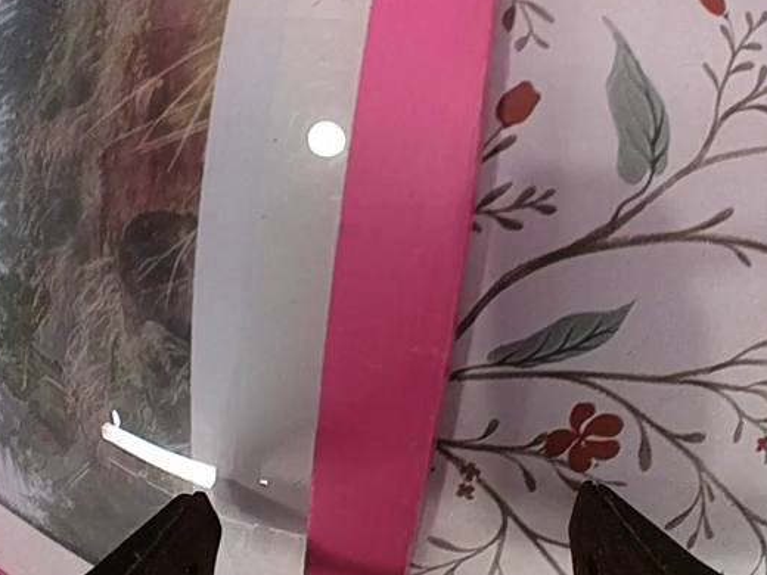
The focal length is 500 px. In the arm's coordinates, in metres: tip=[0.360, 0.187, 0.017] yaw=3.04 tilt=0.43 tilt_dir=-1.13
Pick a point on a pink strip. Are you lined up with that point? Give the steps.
Pink strip: pixel (416, 129)
Where the gripper would land: (392, 520)
Gap right in the picture ≈ 0.006 m
Gap up in the picture ≈ 0.076 m
Picture right, in the arm's axes = (cos(yaw), sin(yaw)) = (cos(3.04), sin(3.04)) = (-0.995, 0.101)
Picture up, in the arm's axes = (-sin(yaw), cos(yaw)) = (-0.101, -0.995)
Move = gap right × picture right + gap up × picture up = 0.006 × (-0.995, 0.101) + 0.076 × (-0.101, -0.995) = (-0.014, -0.075) m
New position = tip + move = (0.360, 0.187) + (-0.014, -0.075) = (0.346, 0.112) m
Distance to move = √((-0.014)² + (-0.075)²) = 0.076 m
Lined up (within 0.02 m)? 0.076 ≥ 0.02, so no
